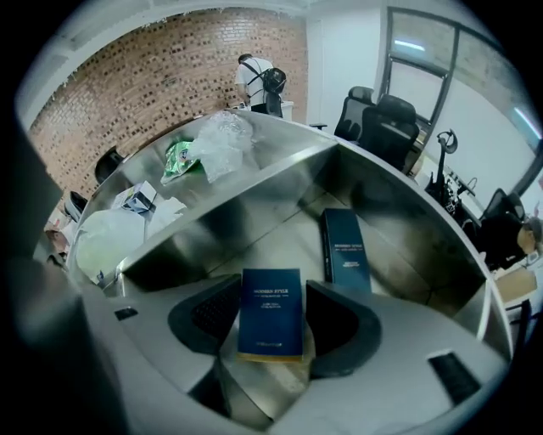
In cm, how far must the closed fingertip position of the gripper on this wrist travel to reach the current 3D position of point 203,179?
20.9

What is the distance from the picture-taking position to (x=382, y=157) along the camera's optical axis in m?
0.819

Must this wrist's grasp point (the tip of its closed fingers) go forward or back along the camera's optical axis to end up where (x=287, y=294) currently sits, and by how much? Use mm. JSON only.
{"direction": "back", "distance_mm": 25}

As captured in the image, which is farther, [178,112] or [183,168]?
[178,112]

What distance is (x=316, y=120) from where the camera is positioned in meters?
2.220

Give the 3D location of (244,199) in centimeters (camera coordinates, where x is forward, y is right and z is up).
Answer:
(8.9, -2.0, 1.1)

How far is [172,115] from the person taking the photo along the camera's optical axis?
120.1 centimetres

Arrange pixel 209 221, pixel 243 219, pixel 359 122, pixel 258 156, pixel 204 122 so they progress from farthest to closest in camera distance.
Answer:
pixel 359 122, pixel 204 122, pixel 258 156, pixel 243 219, pixel 209 221

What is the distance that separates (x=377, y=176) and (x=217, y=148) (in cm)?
23.4

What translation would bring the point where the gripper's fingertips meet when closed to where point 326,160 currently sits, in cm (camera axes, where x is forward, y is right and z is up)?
(1.0, 6.1, 10.7)

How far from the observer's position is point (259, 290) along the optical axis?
3.35 inches

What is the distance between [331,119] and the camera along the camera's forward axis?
6.442 ft

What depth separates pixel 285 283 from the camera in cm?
8.6

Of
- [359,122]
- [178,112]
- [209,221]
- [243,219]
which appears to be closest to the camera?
[209,221]

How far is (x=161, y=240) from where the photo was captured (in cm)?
6.6

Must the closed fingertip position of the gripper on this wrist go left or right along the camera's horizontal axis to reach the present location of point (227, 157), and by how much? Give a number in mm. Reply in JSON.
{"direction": "left", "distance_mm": 72}

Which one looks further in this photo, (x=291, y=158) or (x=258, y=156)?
(x=258, y=156)

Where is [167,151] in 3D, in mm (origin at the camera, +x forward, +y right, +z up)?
(257, -274, 164)

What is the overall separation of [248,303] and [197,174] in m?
0.255

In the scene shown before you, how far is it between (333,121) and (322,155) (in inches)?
108.10

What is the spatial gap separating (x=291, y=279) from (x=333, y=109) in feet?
9.224

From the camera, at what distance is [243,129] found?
0.204m

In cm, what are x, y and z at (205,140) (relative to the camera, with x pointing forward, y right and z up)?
(19.9, -12.3, 13.6)

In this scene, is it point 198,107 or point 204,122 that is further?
point 198,107

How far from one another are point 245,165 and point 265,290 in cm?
21.2

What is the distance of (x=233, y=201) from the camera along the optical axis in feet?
0.277
